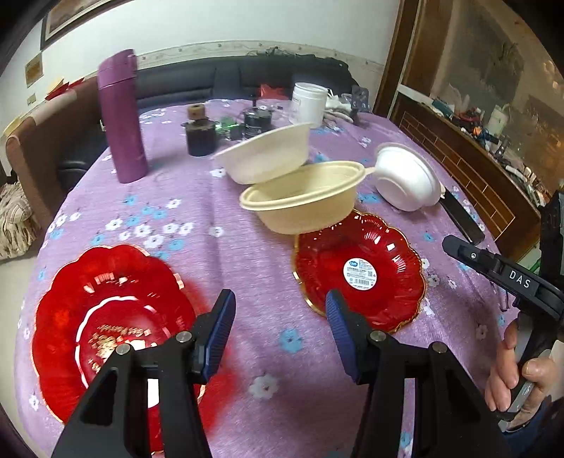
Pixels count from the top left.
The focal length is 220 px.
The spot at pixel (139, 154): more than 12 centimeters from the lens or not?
yes
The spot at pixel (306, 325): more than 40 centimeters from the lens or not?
no
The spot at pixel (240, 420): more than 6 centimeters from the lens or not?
yes
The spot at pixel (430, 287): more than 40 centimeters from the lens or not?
no
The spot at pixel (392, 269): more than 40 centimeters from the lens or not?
no
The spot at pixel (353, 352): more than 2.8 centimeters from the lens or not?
yes
